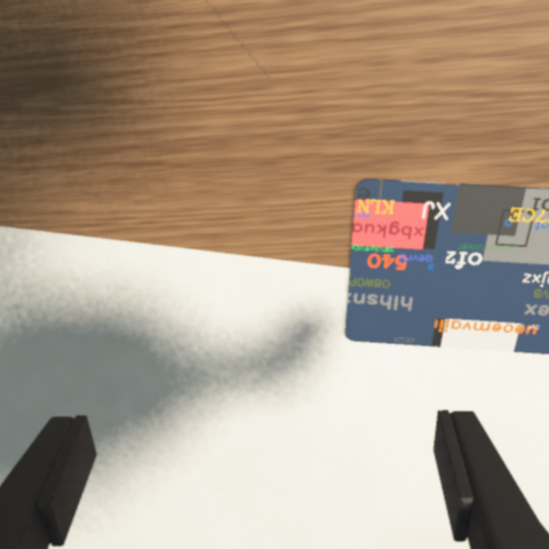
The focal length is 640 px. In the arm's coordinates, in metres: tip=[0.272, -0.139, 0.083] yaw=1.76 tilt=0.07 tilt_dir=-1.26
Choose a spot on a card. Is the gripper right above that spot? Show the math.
Card: pixel (504, 267)
Where the gripper would land: (291, 258)
Offset right in the picture ≈ 0.061 m
Offset up in the picture ≈ -0.001 m
Picture right, in the arm's axes = (cos(yaw), sin(yaw)) = (cos(1.76), sin(1.76)) = (-0.188, 0.982)
Picture up, in the arm's axes = (-sin(yaw), cos(yaw)) = (-0.982, -0.188)
Move = offset right × picture right + offset up × picture up = 0.061 × (-0.188, 0.982) + (-0.001) × (-0.982, -0.188) = (-0.010, 0.060) m
New position = tip + move = (0.272, -0.139) + (-0.010, 0.060) = (0.262, -0.079) m
Distance to move = √((-0.010)² + 0.060²) = 0.061 m
Lined up (within 0.02 m)? 0.061 ≥ 0.02, so no
